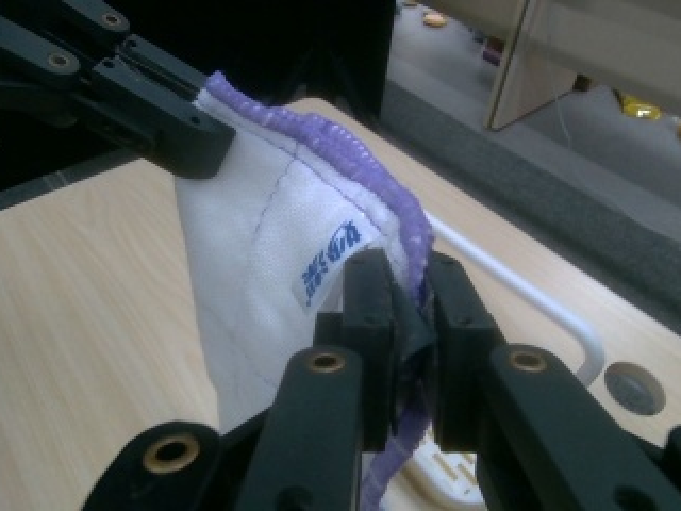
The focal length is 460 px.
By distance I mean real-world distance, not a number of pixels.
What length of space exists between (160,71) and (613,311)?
0.44 meters

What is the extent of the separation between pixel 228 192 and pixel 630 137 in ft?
6.70

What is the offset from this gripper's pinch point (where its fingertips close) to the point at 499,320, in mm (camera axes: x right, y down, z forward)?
(135, 54, 313)

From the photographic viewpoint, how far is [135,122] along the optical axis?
14.1 cm

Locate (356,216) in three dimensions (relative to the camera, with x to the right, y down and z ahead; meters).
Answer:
(0.004, -0.009, 0.106)

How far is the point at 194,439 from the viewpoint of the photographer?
0.06 m

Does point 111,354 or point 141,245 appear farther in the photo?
point 141,245

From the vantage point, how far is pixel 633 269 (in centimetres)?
130.1

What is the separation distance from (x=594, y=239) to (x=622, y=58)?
52.9 cm

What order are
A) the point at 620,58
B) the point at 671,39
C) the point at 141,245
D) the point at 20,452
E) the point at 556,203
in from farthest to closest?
the point at 556,203
the point at 620,58
the point at 671,39
the point at 141,245
the point at 20,452

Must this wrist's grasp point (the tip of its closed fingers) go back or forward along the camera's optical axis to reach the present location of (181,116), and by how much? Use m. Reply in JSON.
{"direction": "forward", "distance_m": 0.027}

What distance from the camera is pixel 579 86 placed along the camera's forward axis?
6.365ft

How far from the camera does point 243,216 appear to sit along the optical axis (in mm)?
134

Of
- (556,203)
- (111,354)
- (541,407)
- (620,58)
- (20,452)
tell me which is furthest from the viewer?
(556,203)

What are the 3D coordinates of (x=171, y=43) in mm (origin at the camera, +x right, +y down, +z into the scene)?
(-428, -537, 1179)

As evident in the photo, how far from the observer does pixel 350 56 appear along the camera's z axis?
148.5cm

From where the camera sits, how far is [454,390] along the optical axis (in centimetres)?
7.5

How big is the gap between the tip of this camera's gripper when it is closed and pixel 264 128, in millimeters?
54

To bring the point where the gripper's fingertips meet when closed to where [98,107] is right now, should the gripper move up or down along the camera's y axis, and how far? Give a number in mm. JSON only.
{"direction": "up", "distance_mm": 50}

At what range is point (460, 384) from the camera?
75 millimetres

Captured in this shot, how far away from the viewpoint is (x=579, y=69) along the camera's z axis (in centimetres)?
141.5

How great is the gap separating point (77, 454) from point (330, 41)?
1415mm

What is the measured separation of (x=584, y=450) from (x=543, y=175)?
1.70m

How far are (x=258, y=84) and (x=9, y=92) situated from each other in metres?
1.42

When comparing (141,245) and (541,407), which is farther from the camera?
(141,245)

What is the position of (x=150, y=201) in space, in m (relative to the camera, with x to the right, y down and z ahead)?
(-0.212, -0.061, 0.522)

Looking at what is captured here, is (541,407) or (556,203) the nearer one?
(541,407)
